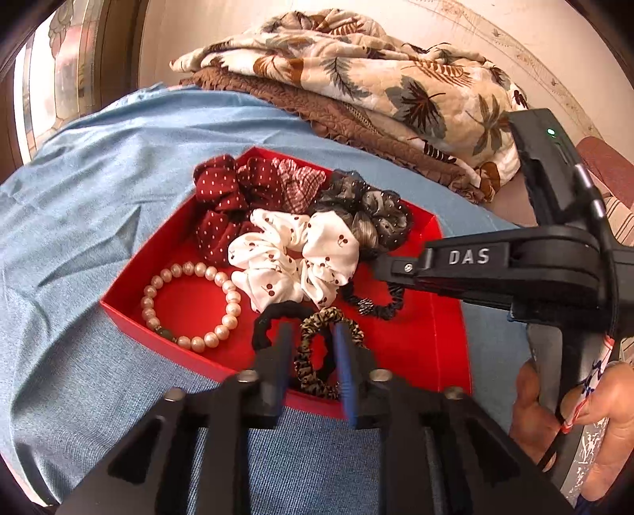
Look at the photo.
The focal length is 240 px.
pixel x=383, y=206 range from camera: 8.2 inches
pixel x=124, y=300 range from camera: 4.5 inches
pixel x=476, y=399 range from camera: 6.1 inches
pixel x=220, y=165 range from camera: 6.6 inches
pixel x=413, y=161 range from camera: 17.8 inches
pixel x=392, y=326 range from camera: 7.3 inches
